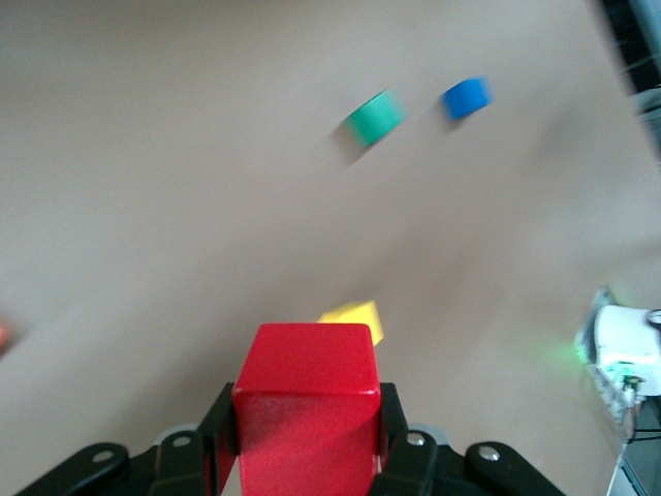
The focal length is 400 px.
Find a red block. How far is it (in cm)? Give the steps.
Position in the image: (306, 398)
Edge pixels: (235, 409), (378, 409)
Size in pixels = 378 - 235 = 143 px
True size ≈ 4.7 cm
Depth = focal length · true size / size in pixels = 400 · 4.7 / 143 = 13.1 cm
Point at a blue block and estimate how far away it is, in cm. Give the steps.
Position in the image: (465, 98)
Edge pixels: (447, 107), (488, 86)
Size in pixels = √((488 - 447)² + (107 - 86)²) = 46 px
True size ≈ 7.4 cm
Depth = focal length · true size / size in pixels = 400 · 7.4 / 46 = 64.3 cm
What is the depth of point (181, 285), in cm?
42.1
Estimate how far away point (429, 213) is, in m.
0.633
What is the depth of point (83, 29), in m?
0.406
